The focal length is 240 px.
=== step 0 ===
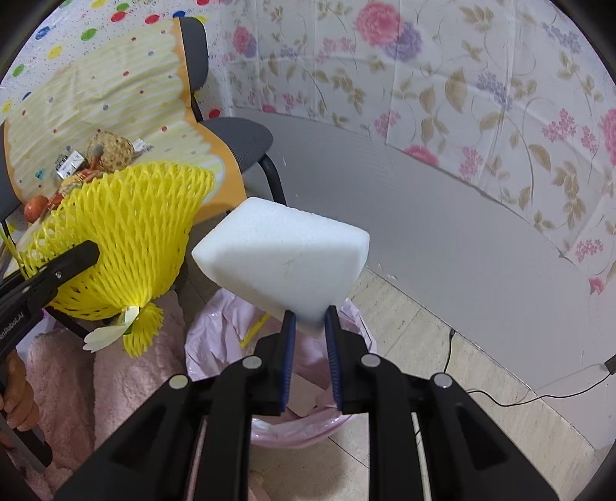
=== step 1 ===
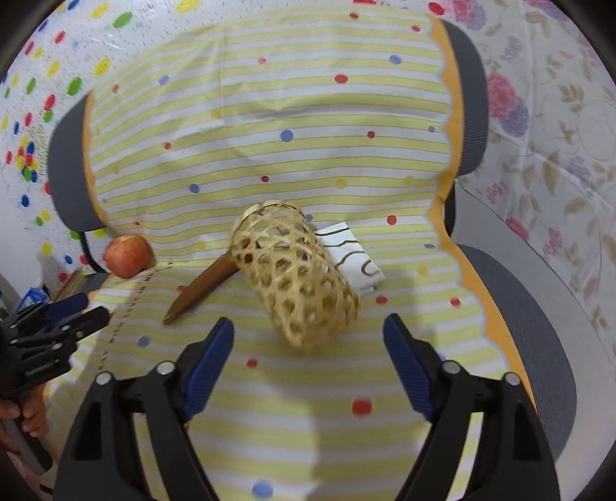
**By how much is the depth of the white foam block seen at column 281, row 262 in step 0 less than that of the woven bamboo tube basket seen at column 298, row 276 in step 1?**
43 mm

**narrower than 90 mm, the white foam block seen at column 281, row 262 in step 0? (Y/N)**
Y

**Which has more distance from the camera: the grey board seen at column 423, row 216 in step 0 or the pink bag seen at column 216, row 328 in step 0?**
the grey board

